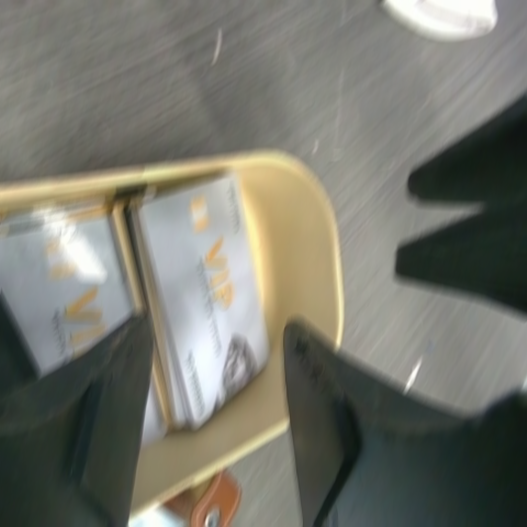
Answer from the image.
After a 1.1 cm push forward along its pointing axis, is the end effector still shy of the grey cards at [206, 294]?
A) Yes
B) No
A
